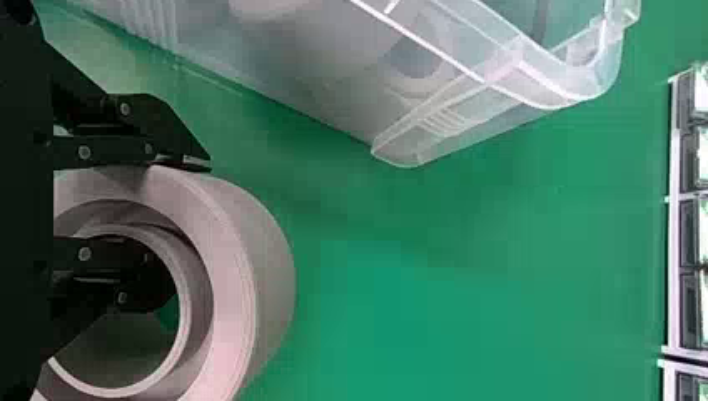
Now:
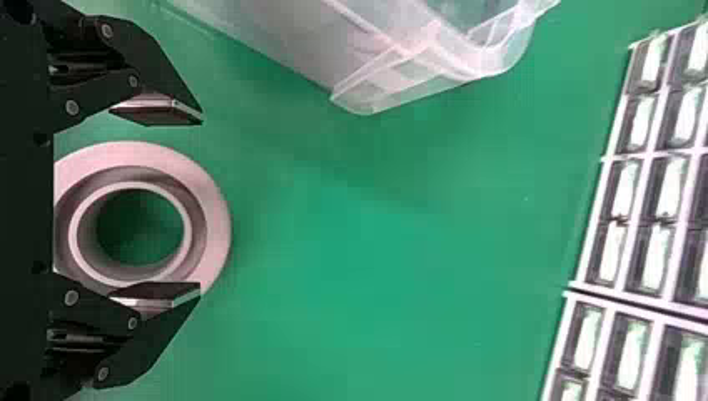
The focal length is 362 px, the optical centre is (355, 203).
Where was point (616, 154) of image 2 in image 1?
[682, 193]
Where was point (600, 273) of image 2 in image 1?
[702, 335]
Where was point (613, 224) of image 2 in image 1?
[702, 274]
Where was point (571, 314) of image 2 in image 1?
[674, 389]
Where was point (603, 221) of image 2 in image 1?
[684, 270]
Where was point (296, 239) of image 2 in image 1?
[339, 320]
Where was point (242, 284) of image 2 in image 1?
[278, 383]
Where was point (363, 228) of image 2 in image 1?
[416, 299]
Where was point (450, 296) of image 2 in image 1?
[525, 377]
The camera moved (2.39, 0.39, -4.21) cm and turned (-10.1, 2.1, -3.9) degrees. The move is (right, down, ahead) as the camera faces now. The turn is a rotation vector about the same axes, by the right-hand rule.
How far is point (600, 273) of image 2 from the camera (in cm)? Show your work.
Same point in image 1: (702, 335)
Lens distortion: small
With the camera's turn undone = (702, 335) rotated by (10.1, -2.1, 3.9) degrees = (654, 284)
Parallax in x = 654 - 600 = 54 px
Pixels from centre = 654 - 355 = 299 px
Depth = (focal length · move right - pixels from centre · move ahead) / parallax = (362 · 2.39 - 299 · (-4.21)) / 54 = (865.18 - (-1258.79)) / 54 = 2123.97 / 54 = 39.3 cm
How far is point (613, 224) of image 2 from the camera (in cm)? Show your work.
Same point in image 1: (702, 274)
Lens distortion: small
With the camera's turn undone = (702, 274) rotated by (10.1, -2.1, 3.9) degrees = (667, 230)
Parallax in x = 667 - 613 = 54 px
Pixels from centre = 667 - 355 = 312 px
Depth = (focal length · move right - pixels from centre · move ahead) / parallax = (362 · 2.39 - 312 · (-4.21)) / 54 = (865.18 - (-1313.52)) / 54 = 2178.7 / 54 = 40.3 cm
